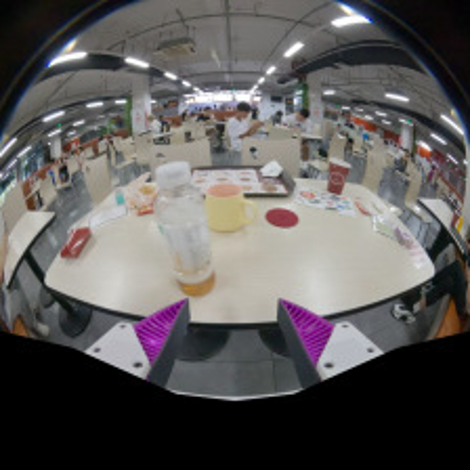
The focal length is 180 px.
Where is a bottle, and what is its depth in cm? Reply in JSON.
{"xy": [179, 210], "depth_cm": 19.6}
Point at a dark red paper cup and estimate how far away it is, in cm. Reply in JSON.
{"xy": [338, 168], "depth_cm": 54.5}
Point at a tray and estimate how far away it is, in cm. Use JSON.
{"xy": [288, 181], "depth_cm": 62.0}
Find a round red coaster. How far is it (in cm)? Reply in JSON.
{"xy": [280, 217], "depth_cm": 47.6}
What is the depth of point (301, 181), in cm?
69.7
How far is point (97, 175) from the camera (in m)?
1.05
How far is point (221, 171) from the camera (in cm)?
75.6
